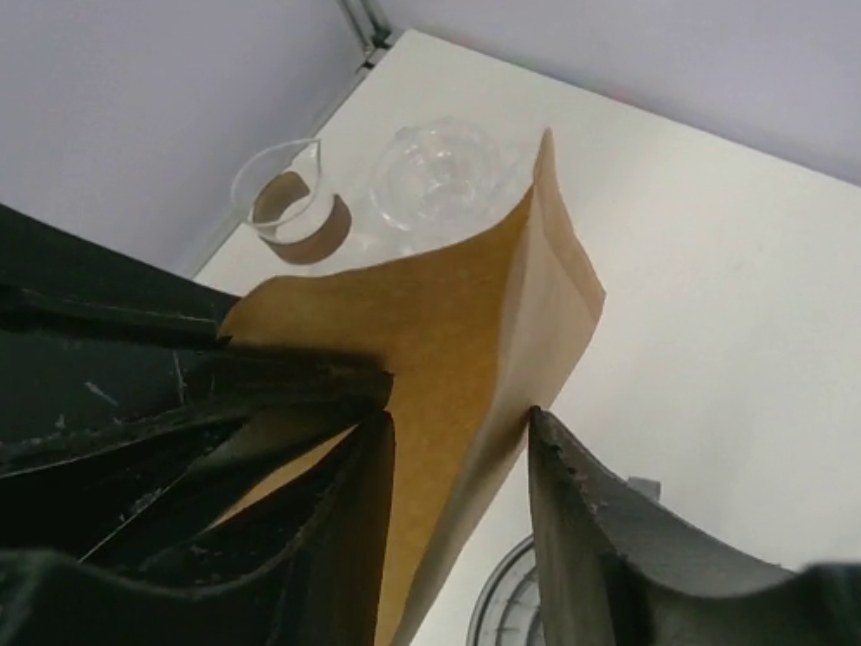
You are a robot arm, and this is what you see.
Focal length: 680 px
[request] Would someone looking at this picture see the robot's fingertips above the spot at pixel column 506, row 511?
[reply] Yes.
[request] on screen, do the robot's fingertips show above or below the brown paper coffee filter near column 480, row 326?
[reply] The robot's fingertips appear below the brown paper coffee filter near column 480, row 326 in the picture.
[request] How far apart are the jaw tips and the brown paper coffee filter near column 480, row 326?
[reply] Estimated at 3.1 centimeters.
